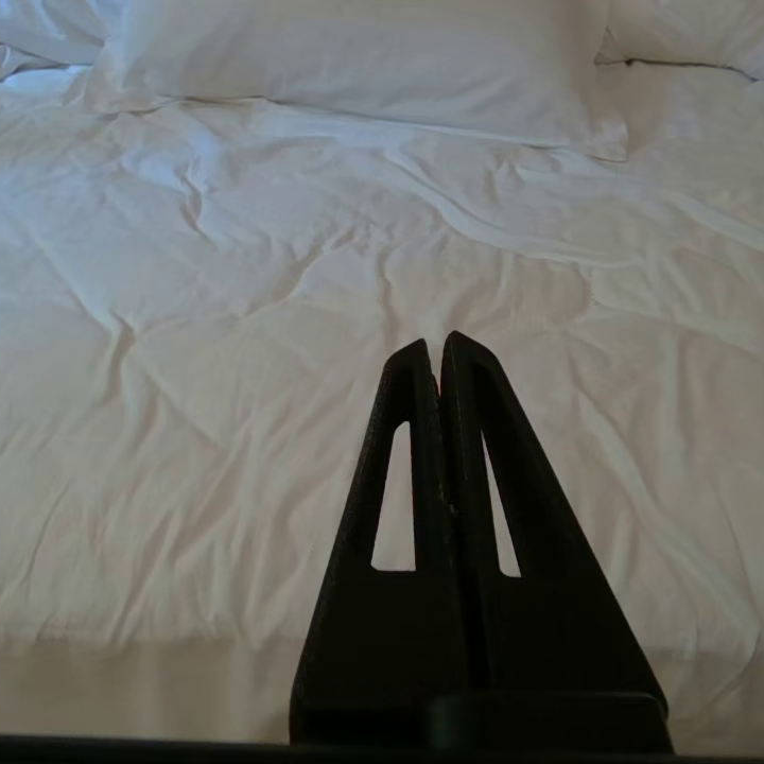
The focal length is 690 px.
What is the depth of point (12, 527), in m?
0.496
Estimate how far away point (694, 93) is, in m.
1.040
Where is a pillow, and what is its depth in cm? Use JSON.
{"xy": [475, 67], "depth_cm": 92.9}
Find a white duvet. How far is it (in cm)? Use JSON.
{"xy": [41, 353], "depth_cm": 62.7}
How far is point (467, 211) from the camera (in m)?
0.802
